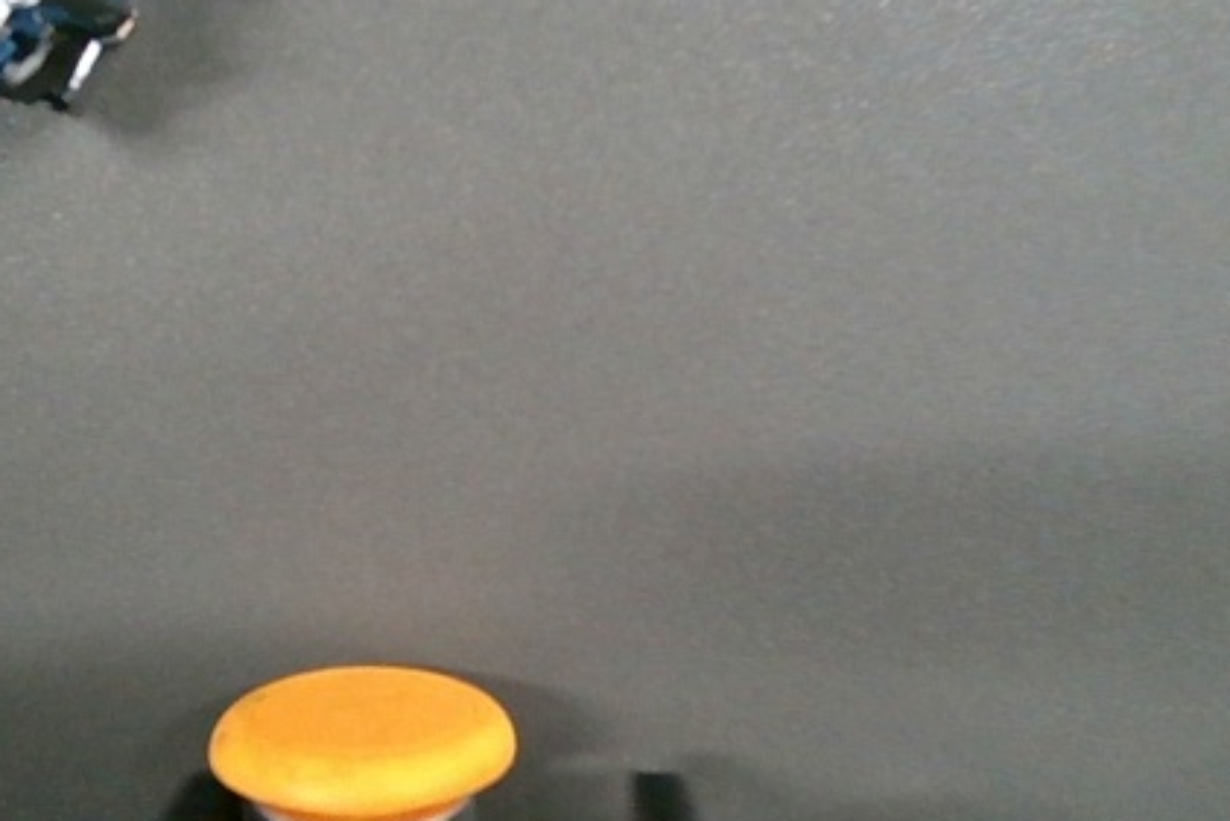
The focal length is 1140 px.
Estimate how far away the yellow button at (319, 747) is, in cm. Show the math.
Physical size: about 3.8 cm
Edge pixels: (211, 747), (515, 747)
Apparent size = 515 - 211 = 304 px
Depth = focal length * physical size / apparent size = 1140 * 3.8 / 304 = 14.2 cm
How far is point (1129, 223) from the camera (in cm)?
15.6
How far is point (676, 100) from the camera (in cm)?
15.4
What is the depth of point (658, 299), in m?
0.157
